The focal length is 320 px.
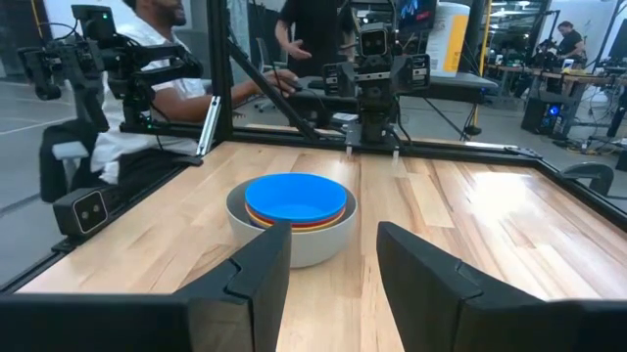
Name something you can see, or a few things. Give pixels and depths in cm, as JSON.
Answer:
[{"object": "table", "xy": [421, 225], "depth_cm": 46.2}, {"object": "light blue bowl", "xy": [293, 197], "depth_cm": 42.1}]

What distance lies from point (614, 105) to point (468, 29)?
3.359m

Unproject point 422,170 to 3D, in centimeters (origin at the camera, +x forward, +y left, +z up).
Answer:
(66.9, -23.5, 1.5)

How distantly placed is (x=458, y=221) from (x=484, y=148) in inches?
15.46

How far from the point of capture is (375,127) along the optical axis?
73.8cm

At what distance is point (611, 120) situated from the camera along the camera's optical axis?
3.303 meters

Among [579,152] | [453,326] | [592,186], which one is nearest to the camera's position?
[453,326]

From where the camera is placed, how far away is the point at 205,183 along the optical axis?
56.1 cm

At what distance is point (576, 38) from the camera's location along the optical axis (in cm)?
350.6

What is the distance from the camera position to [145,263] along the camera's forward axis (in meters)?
0.359

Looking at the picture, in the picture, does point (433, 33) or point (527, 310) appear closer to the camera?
point (527, 310)

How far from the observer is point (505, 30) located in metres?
3.974

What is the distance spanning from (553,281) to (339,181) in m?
0.344

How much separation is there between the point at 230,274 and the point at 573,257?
1.628ft

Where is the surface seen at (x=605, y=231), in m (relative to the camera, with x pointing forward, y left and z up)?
(0.465, -0.436, -0.080)

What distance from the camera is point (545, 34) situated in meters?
3.716

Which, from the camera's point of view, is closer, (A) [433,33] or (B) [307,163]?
(B) [307,163]

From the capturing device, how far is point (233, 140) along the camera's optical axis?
799 mm
